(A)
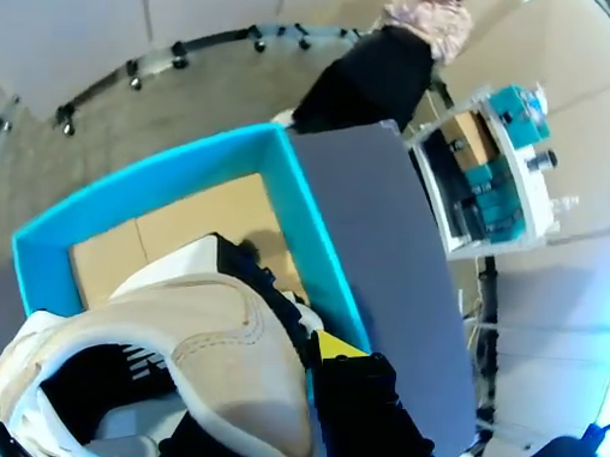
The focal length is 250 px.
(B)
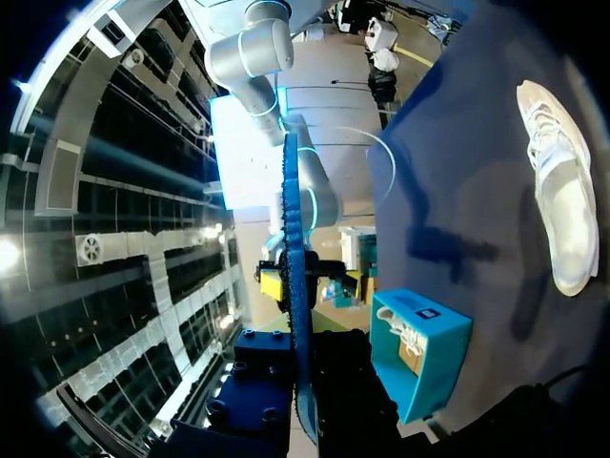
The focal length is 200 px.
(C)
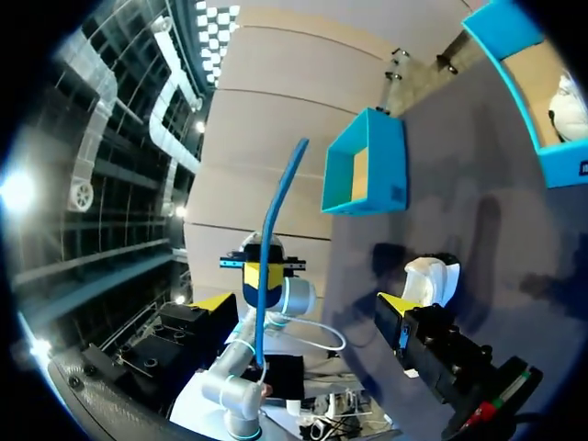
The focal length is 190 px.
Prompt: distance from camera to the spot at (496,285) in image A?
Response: 1475 millimetres

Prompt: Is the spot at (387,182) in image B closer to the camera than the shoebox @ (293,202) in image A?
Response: nope

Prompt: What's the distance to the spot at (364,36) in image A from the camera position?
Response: 919 millimetres

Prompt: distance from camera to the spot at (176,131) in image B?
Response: 4093 millimetres

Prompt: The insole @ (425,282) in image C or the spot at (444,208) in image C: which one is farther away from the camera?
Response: the spot at (444,208) in image C

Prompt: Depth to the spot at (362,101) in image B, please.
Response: 1956 millimetres

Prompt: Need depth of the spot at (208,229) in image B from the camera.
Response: 5766 millimetres

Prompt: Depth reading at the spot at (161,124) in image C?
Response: 3423 millimetres

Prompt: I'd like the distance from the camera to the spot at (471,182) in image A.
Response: 1108 millimetres

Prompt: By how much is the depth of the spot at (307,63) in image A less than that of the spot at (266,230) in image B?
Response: 887 millimetres

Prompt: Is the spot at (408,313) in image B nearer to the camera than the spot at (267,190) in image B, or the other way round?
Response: the spot at (408,313) in image B

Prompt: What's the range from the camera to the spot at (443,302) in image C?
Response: 307 millimetres

